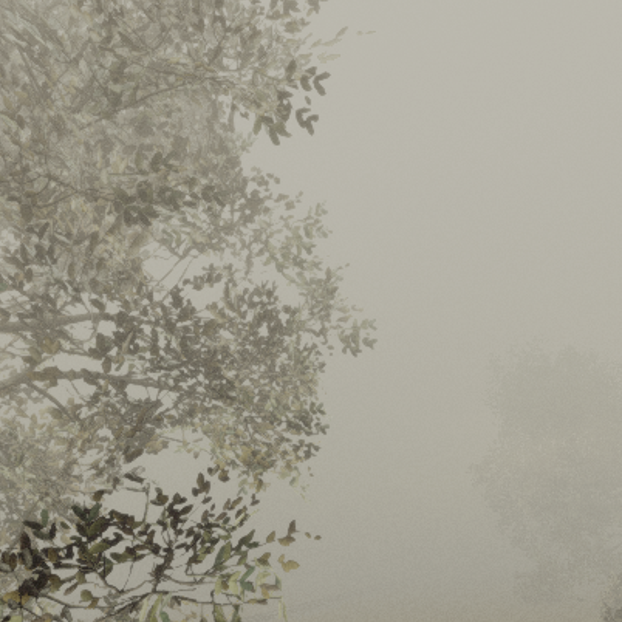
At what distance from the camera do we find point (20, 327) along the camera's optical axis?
828 cm

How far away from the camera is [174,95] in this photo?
7.14 meters

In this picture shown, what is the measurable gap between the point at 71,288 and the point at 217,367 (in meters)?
2.35

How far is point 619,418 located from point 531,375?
22.7 ft

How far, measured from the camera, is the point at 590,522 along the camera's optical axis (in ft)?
110

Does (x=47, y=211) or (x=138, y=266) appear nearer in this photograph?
(x=47, y=211)

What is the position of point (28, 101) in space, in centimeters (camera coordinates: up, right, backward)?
(233, -314, -566)

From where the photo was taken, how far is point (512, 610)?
3457 centimetres

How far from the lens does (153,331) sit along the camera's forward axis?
762 centimetres

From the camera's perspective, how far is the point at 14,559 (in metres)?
4.28

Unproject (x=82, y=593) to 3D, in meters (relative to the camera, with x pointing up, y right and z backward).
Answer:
(-2.74, -2.20, -4.83)

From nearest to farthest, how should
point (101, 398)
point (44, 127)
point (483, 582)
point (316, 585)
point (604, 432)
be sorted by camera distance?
1. point (44, 127)
2. point (101, 398)
3. point (604, 432)
4. point (483, 582)
5. point (316, 585)

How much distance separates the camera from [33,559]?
14.1ft

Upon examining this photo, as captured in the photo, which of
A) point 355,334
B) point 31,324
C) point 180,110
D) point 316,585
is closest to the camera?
point 180,110

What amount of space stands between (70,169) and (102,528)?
522 centimetres

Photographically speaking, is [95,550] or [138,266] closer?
[95,550]

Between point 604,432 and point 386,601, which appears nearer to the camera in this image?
point 604,432
